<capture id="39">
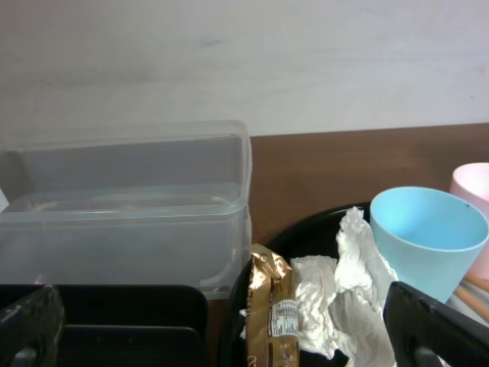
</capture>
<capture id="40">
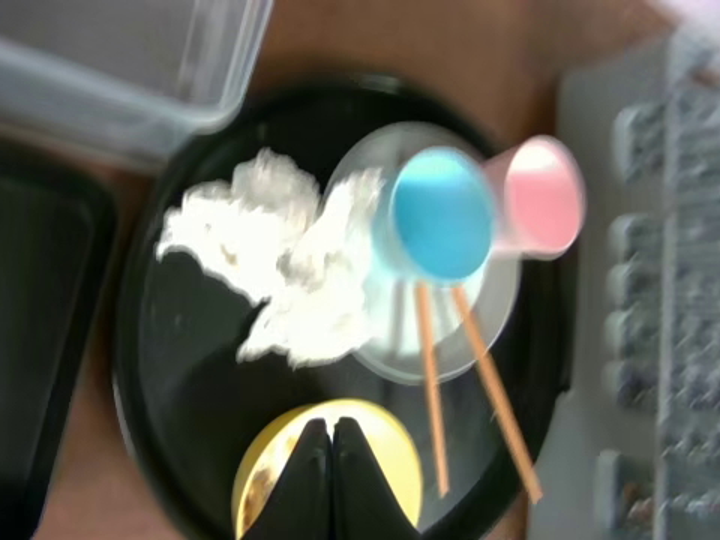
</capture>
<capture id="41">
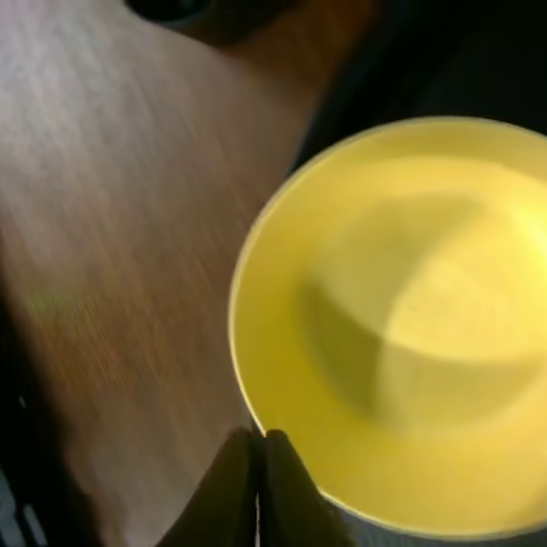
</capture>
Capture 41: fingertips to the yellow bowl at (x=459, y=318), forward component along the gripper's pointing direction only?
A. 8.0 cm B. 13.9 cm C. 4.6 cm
A
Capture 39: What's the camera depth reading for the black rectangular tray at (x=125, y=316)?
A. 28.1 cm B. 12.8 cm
A
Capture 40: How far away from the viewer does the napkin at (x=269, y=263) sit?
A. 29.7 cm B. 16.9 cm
A
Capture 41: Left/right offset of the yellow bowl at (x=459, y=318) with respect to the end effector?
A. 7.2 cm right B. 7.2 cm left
A
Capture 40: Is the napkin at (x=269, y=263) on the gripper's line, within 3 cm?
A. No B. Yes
A
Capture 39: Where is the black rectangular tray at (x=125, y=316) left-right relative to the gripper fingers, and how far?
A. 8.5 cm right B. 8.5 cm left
B
